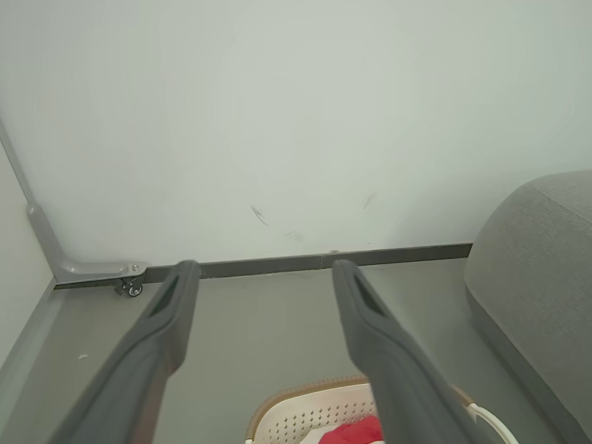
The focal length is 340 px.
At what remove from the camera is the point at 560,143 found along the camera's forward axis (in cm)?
80.8

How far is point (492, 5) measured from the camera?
0.627m

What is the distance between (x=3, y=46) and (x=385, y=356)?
0.778 m

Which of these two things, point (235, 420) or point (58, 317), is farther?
point (58, 317)

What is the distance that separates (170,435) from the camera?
531mm

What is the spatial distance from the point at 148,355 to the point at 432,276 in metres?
0.877

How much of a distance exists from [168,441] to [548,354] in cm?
58.7

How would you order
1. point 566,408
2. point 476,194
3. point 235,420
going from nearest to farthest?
1. point 566,408
2. point 235,420
3. point 476,194

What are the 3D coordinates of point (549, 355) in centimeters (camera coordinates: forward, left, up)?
(49.1, -35.8, -18.9)

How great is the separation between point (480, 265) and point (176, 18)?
0.694 metres

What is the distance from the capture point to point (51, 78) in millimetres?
575

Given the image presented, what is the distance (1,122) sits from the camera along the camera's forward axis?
589mm

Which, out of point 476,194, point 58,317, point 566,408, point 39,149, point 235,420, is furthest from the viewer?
point 476,194

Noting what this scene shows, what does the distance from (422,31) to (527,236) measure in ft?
1.326

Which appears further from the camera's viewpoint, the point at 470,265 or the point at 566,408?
the point at 470,265

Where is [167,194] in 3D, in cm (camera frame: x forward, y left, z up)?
(72.8, 28.3, 5.9)

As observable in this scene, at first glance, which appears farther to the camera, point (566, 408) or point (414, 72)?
point (414, 72)

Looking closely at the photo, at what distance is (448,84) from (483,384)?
572mm

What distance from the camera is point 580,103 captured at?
759 mm

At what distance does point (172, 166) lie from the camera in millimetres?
697

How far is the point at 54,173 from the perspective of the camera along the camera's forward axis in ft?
2.164

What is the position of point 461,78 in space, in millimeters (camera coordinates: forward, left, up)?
(692, -329, 286)

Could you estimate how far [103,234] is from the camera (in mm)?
752
